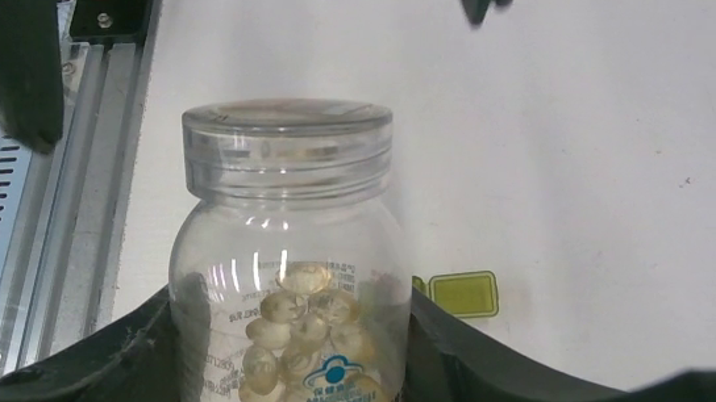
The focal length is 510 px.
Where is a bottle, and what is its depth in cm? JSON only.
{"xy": [291, 275], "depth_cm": 8.5}
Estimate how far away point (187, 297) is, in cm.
9.5
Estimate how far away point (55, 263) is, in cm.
37.8
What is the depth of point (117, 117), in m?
0.427
